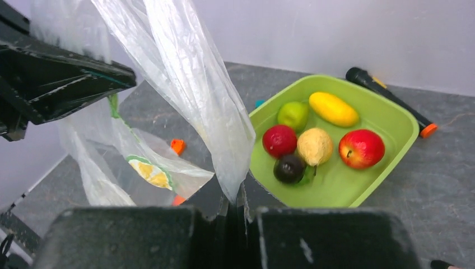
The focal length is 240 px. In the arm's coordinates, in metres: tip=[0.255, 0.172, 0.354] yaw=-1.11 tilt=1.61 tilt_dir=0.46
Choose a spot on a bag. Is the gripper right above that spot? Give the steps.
Bag: at (163, 38)
Spot straight below the gripper: (234, 163)
Gap right in the picture ≈ -0.011 m
Gap up in the picture ≈ 0.005 m
Picture right, in the arm's axes = (cos(yaw), sin(yaw)) = (cos(-1.11), sin(-1.11)) = (0.445, -0.896)
Picture up, in the arm's axes = (-sin(yaw), cos(yaw)) = (0.896, 0.445)
Move = gap right × picture right + gap up × picture up = -0.011 × (0.445, -0.896) + 0.005 × (0.896, 0.445) = (0.000, 0.012) m
Goal = tip + move = (0.255, 0.172) + (0.000, 0.012) = (0.255, 0.184) m
Length of the move = √(0.000² + 0.012²) = 0.012 m
Lined up (within 0.02 m)? 0.012 < 0.02, so yes
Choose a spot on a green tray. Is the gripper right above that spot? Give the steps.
Green tray: at (341, 186)
Spot straight below the gripper: (234, 163)
Gap right in the picture ≈ 0.144 m
Gap up in the picture ≈ 0.155 m (measured in the arm's xy plane; from this camera angle, the point appears below the landing spot)
Picture right, in the arm's axes = (cos(yaw), sin(yaw)) = (cos(-1.11), sin(-1.11)) = (0.445, -0.896)
Picture up, in the arm's axes = (-sin(yaw), cos(yaw)) = (0.896, 0.445)
Move = gap right × picture right + gap up × picture up = 0.144 × (0.445, -0.896) + 0.155 × (0.896, 0.445) = (0.203, -0.060) m
Goal = tip + move = (0.255, 0.172) + (0.203, -0.060) = (0.458, 0.112) m
Length of the move = √(0.203² + (-0.060)²) = 0.212 m
Lined up (within 0.02 m)? 0.212 ≥ 0.02, so no
